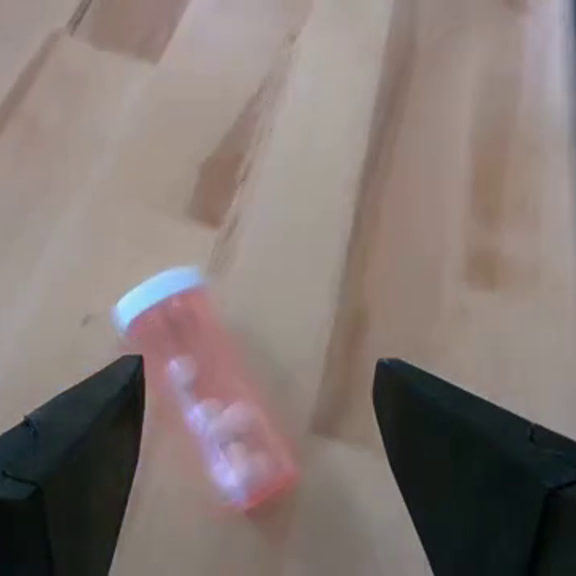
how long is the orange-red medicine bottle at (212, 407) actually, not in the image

About 0.072 m

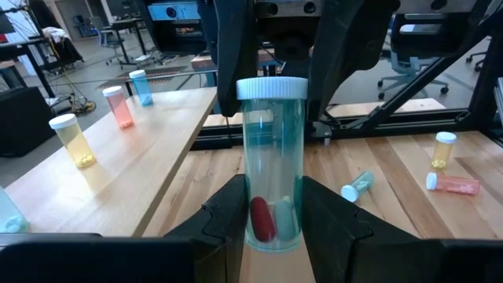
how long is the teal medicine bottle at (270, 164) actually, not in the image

About 0.064 m

